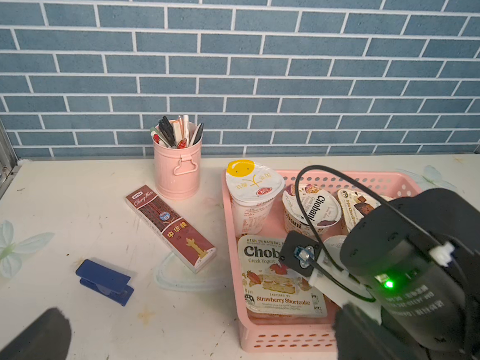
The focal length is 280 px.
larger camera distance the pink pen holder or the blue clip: pink pen holder
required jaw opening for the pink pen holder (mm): 85
